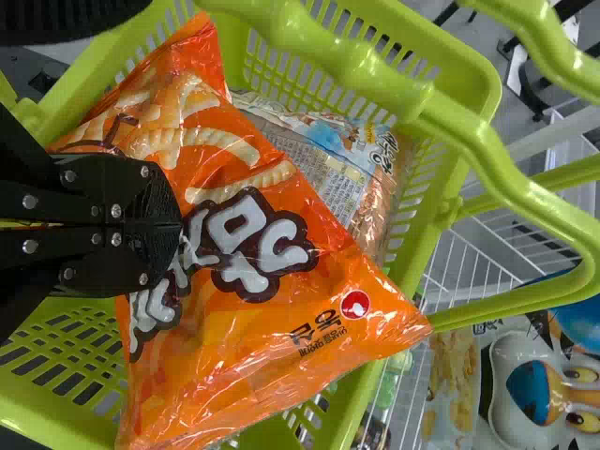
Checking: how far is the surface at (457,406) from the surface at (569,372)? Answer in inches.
About 4.4 in.
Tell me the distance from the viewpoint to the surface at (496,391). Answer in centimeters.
The camera is 36.1 cm from the surface at (496,391).
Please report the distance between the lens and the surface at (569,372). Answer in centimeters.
Approximately 33.2 cm.
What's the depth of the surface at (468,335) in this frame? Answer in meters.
0.409 m or so.
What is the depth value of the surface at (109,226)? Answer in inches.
4.9 in or so.
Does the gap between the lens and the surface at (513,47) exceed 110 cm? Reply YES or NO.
YES.
